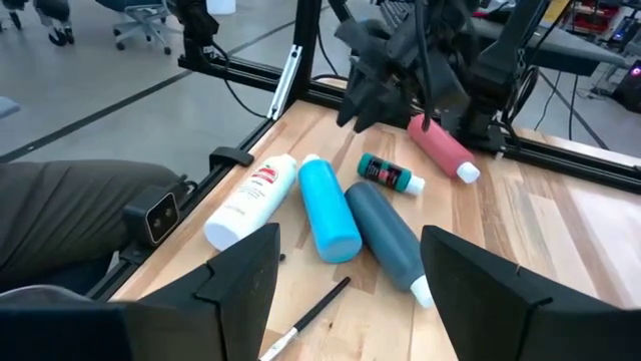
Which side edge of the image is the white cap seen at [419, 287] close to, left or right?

Right.

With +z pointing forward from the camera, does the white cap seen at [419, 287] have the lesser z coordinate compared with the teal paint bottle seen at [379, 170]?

Yes.

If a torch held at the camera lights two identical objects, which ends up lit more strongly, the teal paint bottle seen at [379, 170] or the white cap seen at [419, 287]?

The white cap.

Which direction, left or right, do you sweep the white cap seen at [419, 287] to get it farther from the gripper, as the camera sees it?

Right.

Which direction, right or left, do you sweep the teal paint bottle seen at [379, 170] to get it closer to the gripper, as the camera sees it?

Left.

